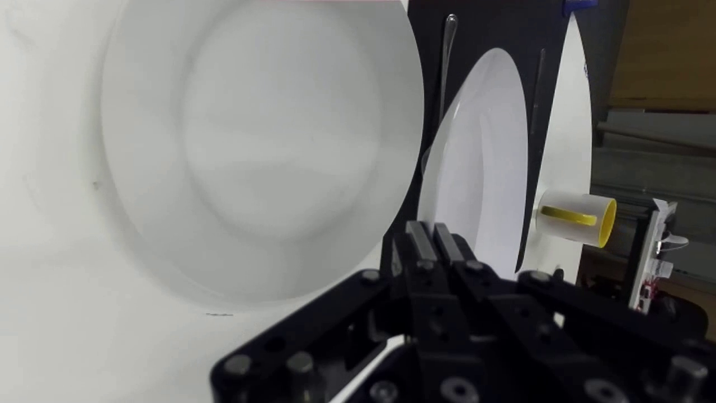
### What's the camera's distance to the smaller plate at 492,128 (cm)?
26

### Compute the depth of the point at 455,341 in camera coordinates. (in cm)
8

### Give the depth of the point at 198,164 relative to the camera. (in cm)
21

